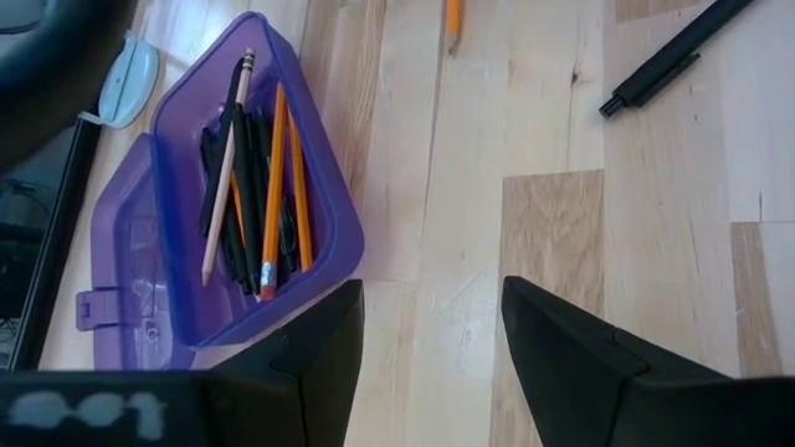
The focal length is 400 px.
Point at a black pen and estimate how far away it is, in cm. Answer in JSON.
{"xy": [675, 57], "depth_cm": 17.2}
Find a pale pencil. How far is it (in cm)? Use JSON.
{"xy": [221, 196], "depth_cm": 29.4}
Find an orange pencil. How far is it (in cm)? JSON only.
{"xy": [266, 278], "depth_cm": 21.3}
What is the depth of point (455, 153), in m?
0.225
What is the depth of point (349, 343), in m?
0.086
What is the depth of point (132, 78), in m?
0.444
